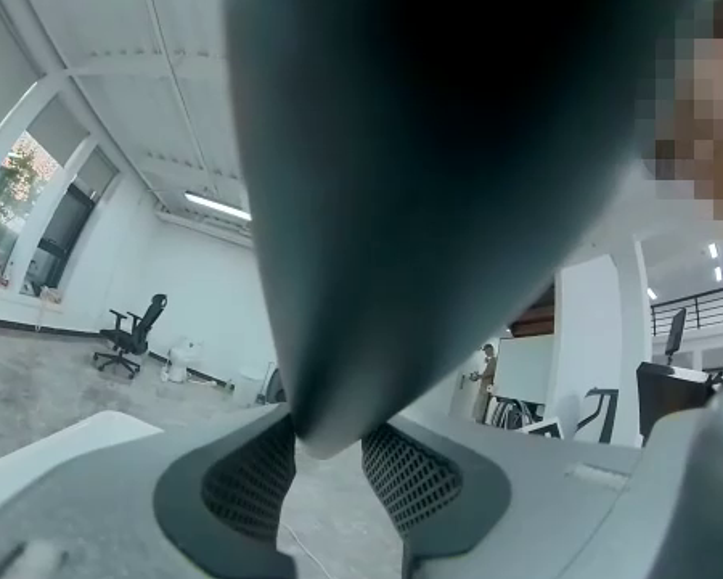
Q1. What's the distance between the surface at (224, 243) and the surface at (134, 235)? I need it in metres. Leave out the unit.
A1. 1.7

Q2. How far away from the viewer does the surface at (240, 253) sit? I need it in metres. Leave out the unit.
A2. 4.0

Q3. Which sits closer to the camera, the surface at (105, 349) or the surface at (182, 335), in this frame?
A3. surface at (105, 349)

